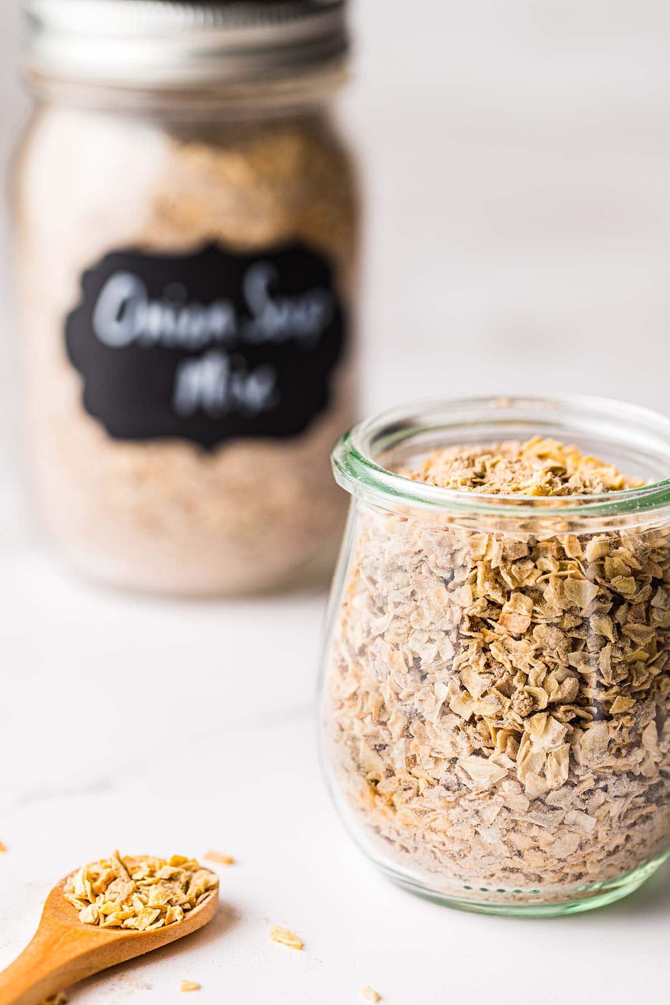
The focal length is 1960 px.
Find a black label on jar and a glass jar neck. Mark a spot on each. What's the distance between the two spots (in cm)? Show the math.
Black label on jar: pixel (206, 343), depth ≈ 46.4 cm
Glass jar neck: pixel (201, 95), depth ≈ 45.0 cm
Difference in the image plane ≈ 5.6 cm
Depth difference = 46.4 − 45.0 = 1.4 cm
Total distance = √(difference in the image plane² + depth difference²) = √(5.6² + 1.4²) = 5.8 cm
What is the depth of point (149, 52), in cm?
44.5
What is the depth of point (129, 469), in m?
0.473
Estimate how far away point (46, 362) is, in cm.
48.0
